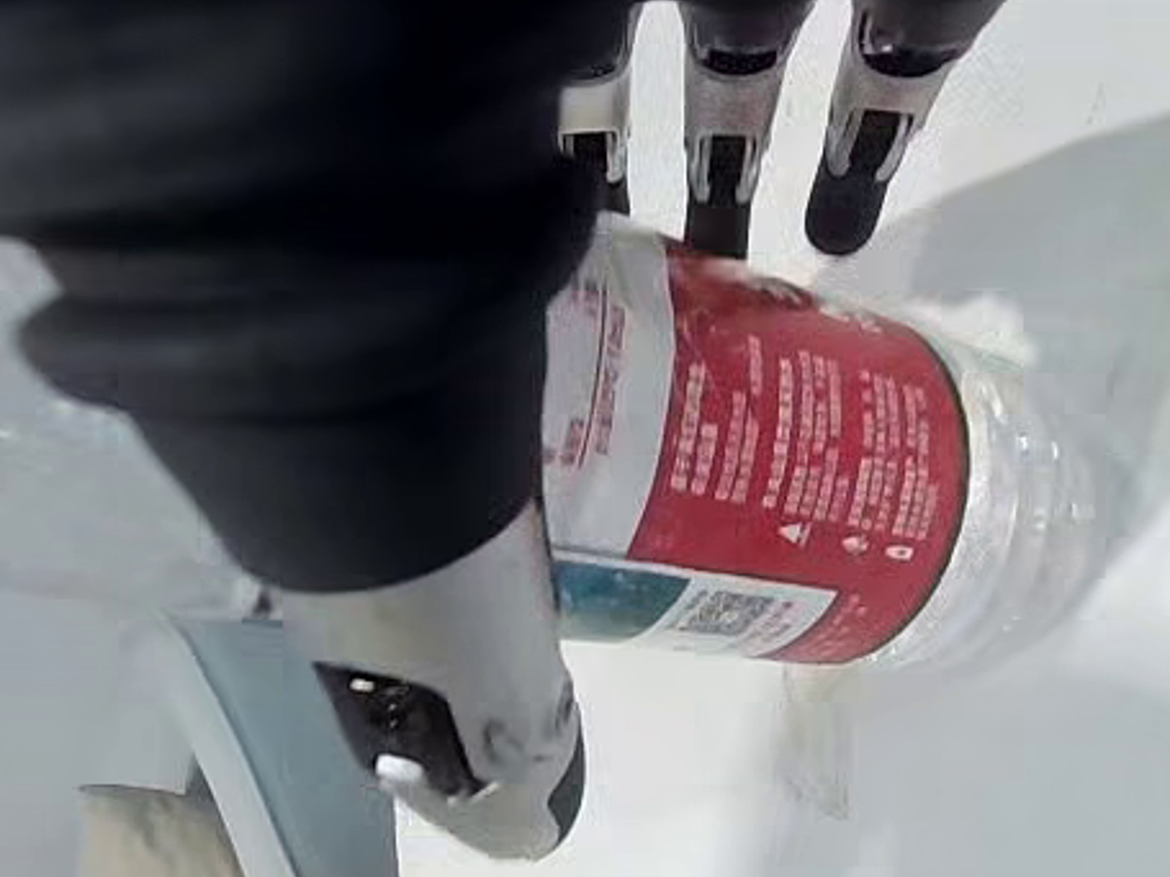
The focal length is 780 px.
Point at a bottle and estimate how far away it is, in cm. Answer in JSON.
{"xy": [793, 479], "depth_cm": 9.6}
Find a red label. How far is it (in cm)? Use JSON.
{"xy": [813, 428], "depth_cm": 9.8}
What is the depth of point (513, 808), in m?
0.075
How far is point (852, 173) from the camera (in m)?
0.136
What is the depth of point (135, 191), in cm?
4.5
